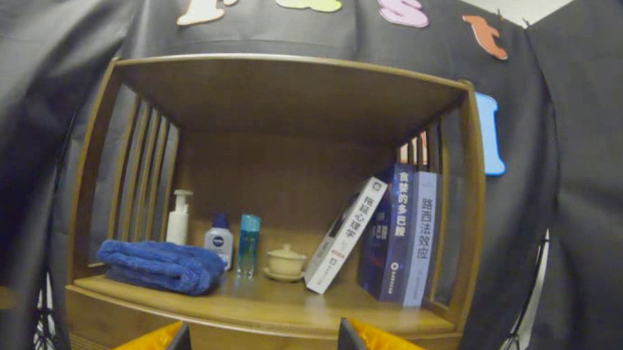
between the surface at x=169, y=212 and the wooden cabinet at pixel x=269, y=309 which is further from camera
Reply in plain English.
The surface at x=169, y=212 is further.
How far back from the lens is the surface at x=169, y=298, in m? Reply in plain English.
Its depth is about 0.347 m.
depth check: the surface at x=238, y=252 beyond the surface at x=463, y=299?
Yes.
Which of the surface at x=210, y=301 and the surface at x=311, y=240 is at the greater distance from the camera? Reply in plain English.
The surface at x=311, y=240.
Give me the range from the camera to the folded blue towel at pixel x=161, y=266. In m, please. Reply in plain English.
Depth: 0.366 m.
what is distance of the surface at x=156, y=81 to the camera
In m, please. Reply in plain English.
The camera is 0.449 m from the surface at x=156, y=81.
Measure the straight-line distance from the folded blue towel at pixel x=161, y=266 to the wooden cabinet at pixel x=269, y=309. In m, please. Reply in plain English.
They're about 0.170 m apart.
